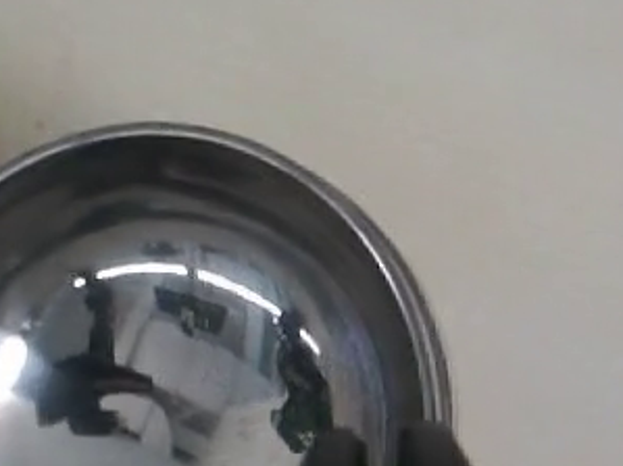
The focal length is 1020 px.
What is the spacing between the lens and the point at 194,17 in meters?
0.330

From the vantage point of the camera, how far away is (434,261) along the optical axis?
11.69 inches

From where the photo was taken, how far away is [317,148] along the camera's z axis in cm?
31.2

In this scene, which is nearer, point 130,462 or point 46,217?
point 46,217

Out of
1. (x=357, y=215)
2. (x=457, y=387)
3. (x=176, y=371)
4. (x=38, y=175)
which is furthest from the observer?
(x=457, y=387)

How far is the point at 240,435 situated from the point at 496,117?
0.119 meters

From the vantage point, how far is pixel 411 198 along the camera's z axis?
0.990 feet

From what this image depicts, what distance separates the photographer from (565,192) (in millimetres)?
290

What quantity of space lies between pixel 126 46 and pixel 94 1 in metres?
0.020

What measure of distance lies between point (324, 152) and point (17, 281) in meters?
0.101

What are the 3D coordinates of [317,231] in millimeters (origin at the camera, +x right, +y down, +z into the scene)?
(1, 0, 225)

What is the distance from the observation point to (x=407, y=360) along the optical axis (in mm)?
215

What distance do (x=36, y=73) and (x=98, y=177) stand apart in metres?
0.116

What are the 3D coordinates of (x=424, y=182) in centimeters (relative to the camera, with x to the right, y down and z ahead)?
(3.3, -1.5, 30.2)

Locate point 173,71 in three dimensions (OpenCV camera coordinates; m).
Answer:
(-0.043, -0.051, 0.329)

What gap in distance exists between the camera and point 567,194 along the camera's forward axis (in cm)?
29.0

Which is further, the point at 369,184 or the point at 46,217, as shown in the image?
the point at 369,184

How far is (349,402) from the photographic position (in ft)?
0.763

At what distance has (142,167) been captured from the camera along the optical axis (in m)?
0.236

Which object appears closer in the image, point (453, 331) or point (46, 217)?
point (46, 217)

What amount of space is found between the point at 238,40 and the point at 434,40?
62 millimetres

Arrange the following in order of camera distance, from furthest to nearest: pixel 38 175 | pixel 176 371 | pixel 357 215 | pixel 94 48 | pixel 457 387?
pixel 94 48, pixel 457 387, pixel 176 371, pixel 38 175, pixel 357 215

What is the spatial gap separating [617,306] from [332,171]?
0.093 meters
